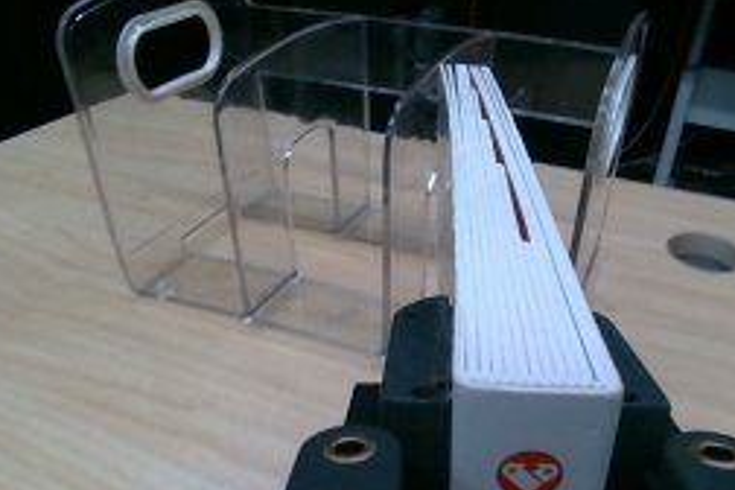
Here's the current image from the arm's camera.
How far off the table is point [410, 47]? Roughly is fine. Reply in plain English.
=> Measured up from the table, point [410, 47] is at 11 cm.
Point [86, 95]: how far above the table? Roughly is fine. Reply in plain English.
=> Relative to the table, the height of point [86, 95] is 11 cm.
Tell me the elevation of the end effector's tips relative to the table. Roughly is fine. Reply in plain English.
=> The tool tip's height over the table is 14 cm.
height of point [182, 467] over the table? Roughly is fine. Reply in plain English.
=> Point [182, 467] is 0 cm above the table.
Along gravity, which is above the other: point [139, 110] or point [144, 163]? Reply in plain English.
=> Of point [139, 110] and point [144, 163], point [139, 110] is higher.
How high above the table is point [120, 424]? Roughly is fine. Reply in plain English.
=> Relative to the table, the height of point [120, 424] is 0 cm.
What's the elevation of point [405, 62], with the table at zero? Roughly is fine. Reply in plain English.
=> Point [405, 62] is 10 cm above the table.
